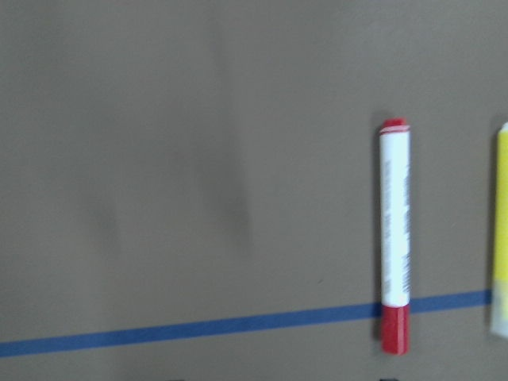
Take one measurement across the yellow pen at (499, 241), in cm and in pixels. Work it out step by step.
Real size ≈ 12.8 cm
Edges: (499, 132), (499, 334)
Size in the image = 334 - 132 = 202 px
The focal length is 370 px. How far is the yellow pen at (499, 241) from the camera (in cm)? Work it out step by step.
Depth = focal length × real size / size in the image = 370 × 12.8 / 202 = 23.4 cm
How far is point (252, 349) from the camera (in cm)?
23.8
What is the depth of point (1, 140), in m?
0.23
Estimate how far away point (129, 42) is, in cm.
22.0
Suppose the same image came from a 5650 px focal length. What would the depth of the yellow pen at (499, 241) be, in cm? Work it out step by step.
Depth = focal length × real size / size in the image = 5650 × 12.8 / 202 = 358.0 cm
